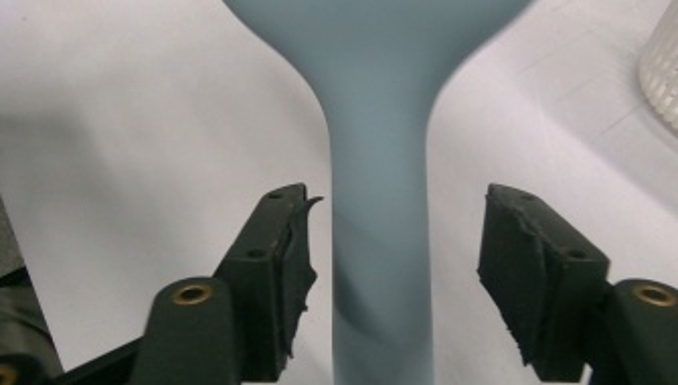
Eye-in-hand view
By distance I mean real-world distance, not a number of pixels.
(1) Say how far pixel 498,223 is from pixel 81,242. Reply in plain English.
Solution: Taking depth into account, pixel 498,223 and pixel 81,242 are 7.5 in apart.
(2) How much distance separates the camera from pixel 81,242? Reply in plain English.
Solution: From the viewpoint of this photo, pixel 81,242 is 8.2 in away.
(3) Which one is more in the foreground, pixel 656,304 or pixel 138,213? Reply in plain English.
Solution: Of pixel 656,304 and pixel 138,213, the one in front from the camera's view is pixel 656,304.
